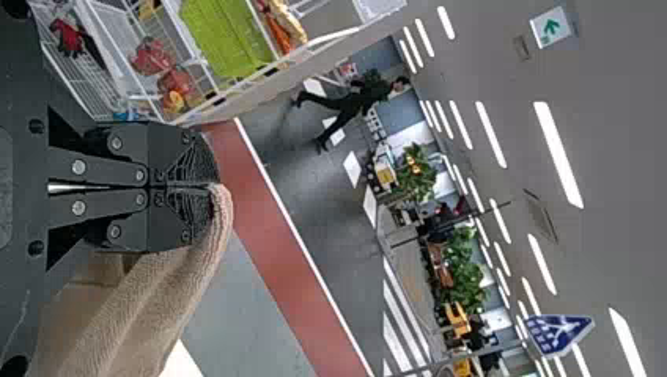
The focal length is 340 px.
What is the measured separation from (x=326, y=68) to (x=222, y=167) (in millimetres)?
1090

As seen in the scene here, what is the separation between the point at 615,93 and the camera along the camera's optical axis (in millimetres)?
2457

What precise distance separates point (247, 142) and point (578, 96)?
2.934 m

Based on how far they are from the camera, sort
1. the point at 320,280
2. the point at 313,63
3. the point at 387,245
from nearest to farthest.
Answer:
1. the point at 313,63
2. the point at 320,280
3. the point at 387,245

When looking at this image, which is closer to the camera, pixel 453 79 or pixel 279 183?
pixel 279 183

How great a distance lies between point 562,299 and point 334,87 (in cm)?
760.2

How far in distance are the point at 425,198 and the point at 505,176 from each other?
3.070 meters

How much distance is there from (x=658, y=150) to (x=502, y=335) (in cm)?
853.3

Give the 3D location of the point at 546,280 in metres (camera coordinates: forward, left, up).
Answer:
(6.193, -3.905, -1.715)

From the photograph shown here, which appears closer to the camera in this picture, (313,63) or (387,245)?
(313,63)

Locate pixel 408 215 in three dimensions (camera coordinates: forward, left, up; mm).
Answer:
(9207, -2011, -782)

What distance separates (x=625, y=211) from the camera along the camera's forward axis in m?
2.993

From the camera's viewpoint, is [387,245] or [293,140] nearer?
[293,140]

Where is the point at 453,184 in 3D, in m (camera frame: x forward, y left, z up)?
(10.309, -3.638, 0.076)

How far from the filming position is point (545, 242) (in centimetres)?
558.8

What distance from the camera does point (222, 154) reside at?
8.393 feet

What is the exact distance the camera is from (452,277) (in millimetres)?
9721

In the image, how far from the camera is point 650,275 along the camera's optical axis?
305.0 centimetres

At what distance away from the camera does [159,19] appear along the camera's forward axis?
5.985 ft

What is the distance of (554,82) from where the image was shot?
3.223m

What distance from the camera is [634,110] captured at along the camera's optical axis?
7.712 ft

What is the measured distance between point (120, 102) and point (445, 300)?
954.6 centimetres

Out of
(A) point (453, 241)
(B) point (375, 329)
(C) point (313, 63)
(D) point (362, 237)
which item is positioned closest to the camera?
(C) point (313, 63)
